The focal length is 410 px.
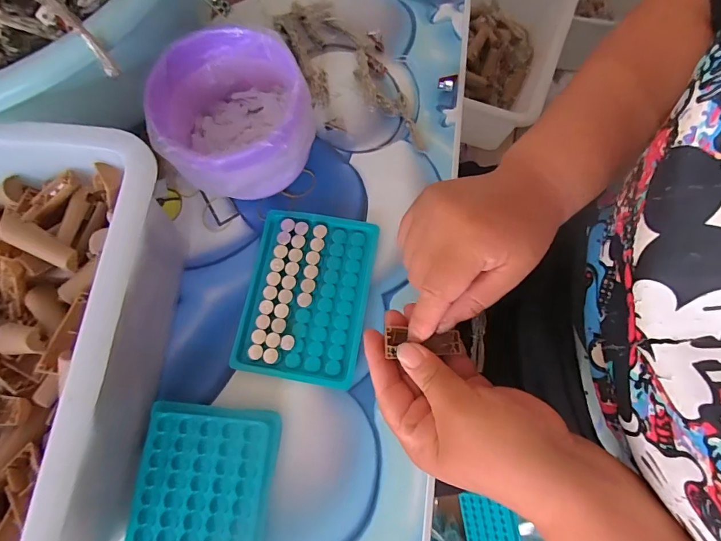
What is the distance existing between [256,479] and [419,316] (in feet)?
0.516

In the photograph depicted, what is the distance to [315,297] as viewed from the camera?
1.053 feet

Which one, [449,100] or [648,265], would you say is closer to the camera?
[648,265]

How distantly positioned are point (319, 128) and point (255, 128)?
6.1 cm

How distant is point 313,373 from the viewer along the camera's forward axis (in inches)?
12.07

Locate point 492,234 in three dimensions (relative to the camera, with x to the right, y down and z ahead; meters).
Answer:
(0.075, -0.020, 0.231)

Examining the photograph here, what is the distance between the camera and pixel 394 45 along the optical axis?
0.392 m

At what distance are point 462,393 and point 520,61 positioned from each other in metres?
0.600

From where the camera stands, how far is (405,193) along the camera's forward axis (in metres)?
0.344

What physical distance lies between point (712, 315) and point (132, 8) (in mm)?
356

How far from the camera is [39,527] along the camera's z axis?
0.208 m

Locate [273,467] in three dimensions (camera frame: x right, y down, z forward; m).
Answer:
(-0.060, 0.135, 0.278)

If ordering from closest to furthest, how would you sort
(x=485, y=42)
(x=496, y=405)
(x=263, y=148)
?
1. (x=496, y=405)
2. (x=263, y=148)
3. (x=485, y=42)

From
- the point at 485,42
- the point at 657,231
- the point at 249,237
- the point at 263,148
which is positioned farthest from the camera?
the point at 485,42

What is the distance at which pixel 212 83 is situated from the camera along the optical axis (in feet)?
1.095

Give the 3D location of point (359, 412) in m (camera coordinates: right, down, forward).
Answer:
(0.000, 0.105, 0.302)

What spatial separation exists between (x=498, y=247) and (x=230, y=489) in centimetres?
23.6

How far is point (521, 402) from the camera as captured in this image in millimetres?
237

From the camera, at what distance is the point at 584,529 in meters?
0.200

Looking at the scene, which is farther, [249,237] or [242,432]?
[249,237]

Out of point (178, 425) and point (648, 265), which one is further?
point (178, 425)

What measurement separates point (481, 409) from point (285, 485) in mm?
148

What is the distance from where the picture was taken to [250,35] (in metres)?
0.295
